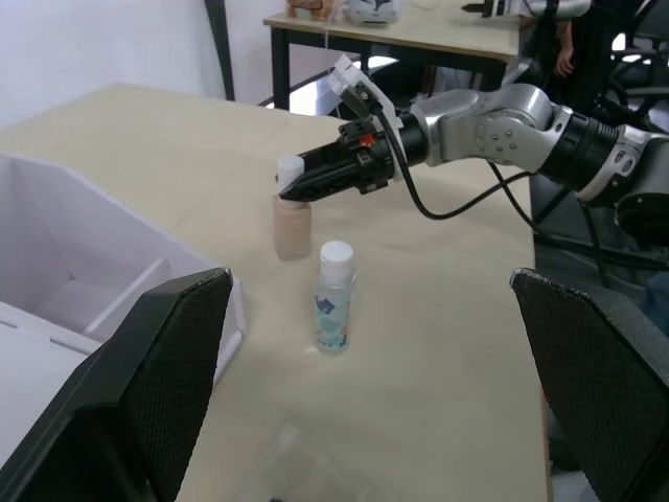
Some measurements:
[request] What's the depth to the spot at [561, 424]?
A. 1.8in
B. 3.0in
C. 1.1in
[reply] B. 3.0in
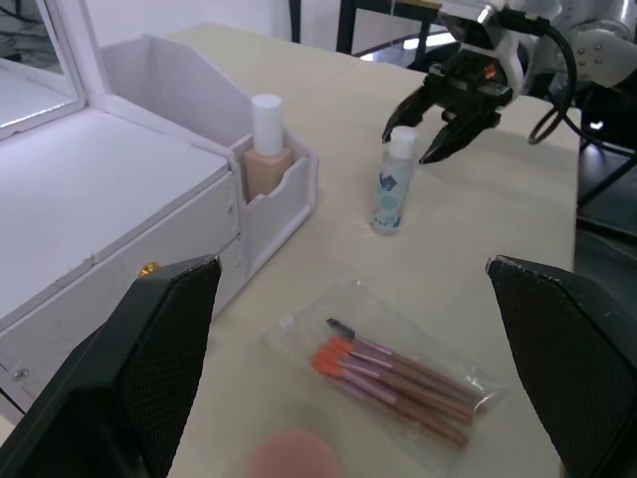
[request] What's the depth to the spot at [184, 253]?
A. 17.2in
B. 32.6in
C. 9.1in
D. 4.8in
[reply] C. 9.1in
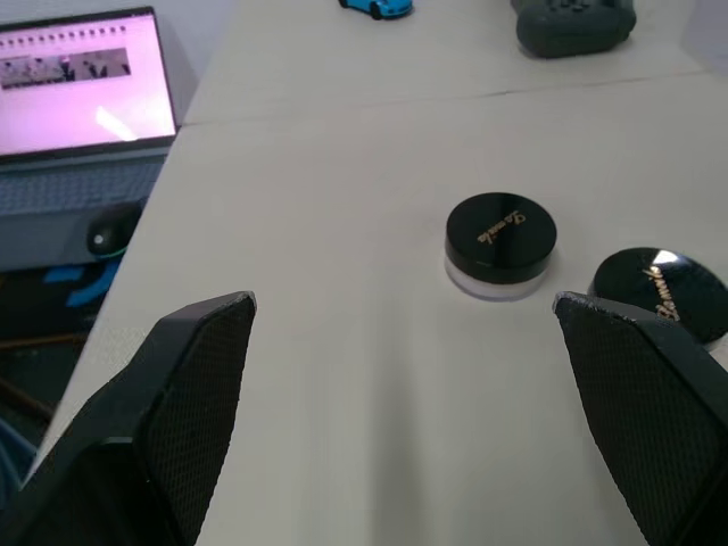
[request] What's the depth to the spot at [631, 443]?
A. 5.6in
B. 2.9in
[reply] B. 2.9in
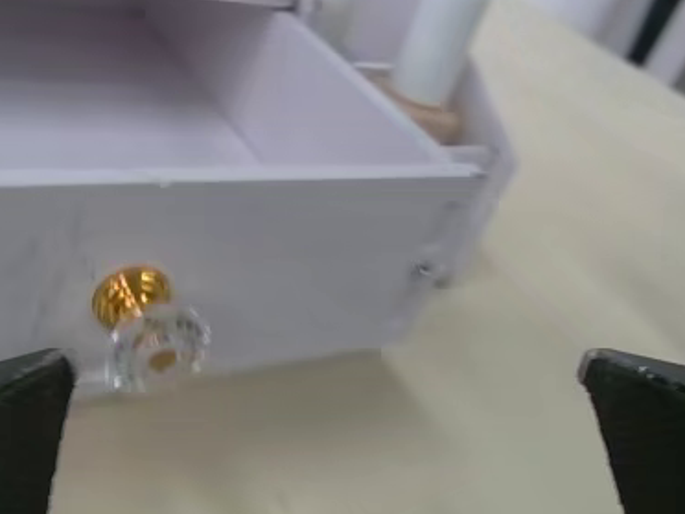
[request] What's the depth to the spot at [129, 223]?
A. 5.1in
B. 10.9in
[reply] A. 5.1in
